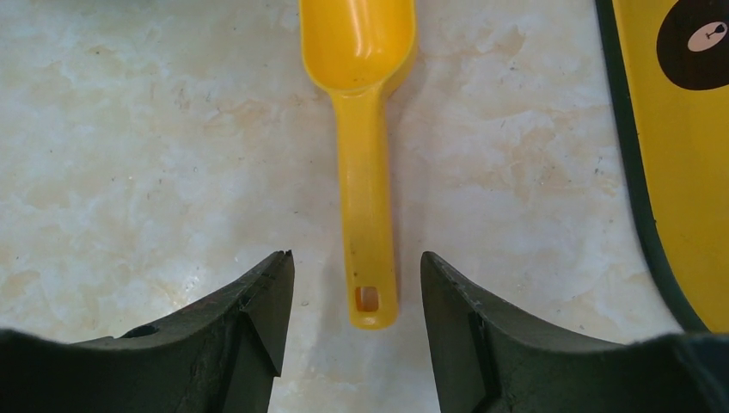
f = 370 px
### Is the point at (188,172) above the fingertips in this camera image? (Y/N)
Y.

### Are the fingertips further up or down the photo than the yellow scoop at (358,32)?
Down.

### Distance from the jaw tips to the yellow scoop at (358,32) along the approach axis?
12.5 centimeters.

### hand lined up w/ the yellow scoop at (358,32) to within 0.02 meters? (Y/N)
N.

